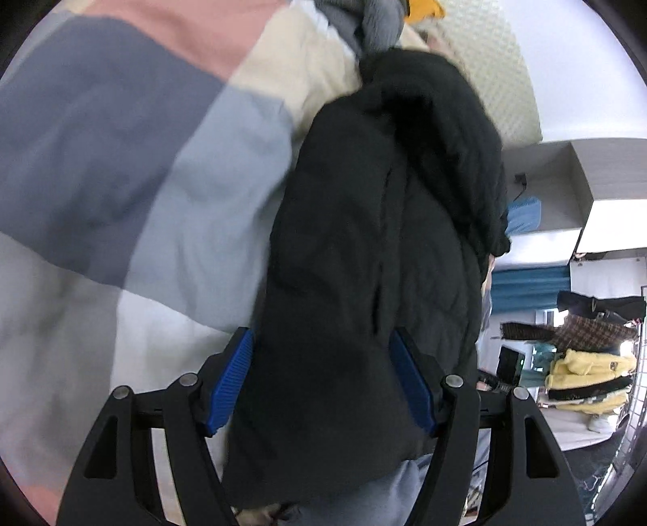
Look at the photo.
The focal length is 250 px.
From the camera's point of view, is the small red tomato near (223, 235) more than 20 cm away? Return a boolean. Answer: This image doesn't seem to have a small red tomato in it.
How far is point (483, 161) from where the picture was taken? Answer: The camera is 24.5 cm from point (483, 161).
Camera distance of the black padded jacket near (363, 250)? Answer: Looks like 15.1 cm.
